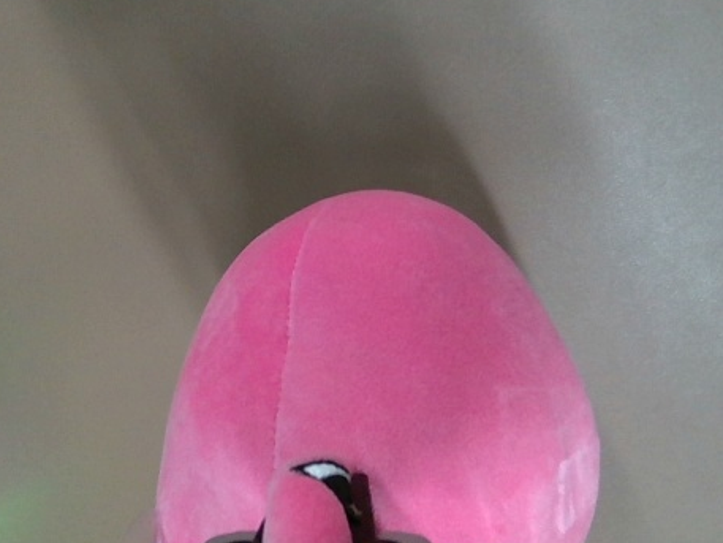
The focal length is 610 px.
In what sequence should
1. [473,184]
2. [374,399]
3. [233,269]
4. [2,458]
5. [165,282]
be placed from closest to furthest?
[374,399] → [233,269] → [473,184] → [165,282] → [2,458]

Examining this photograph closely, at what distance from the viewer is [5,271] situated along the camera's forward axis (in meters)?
0.442

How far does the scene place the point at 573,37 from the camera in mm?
302

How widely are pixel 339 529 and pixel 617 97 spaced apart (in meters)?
0.261

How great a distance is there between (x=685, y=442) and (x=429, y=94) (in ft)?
0.768

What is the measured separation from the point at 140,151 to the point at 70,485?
0.889 feet

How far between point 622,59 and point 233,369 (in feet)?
0.785

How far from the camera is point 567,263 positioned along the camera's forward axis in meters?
0.326

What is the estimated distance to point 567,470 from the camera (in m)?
0.207

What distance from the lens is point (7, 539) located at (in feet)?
1.670

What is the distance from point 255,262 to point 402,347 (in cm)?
6.7

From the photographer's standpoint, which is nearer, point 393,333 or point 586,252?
point 393,333

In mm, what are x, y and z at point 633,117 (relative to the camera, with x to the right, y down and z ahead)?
(134, -76, 301)

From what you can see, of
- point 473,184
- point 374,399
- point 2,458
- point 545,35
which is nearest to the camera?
point 374,399

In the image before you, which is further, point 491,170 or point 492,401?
point 491,170

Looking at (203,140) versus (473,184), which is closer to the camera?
(473,184)

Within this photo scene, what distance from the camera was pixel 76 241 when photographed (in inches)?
16.45

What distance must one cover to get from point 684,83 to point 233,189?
0.250 metres

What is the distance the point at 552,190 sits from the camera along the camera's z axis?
0.320 m

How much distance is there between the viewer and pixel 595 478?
23.7cm

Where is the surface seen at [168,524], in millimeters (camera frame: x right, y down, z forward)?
(-58, 76, 182)

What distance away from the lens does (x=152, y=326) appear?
1.361ft

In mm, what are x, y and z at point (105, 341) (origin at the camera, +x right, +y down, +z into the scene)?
(-180, 49, 430)
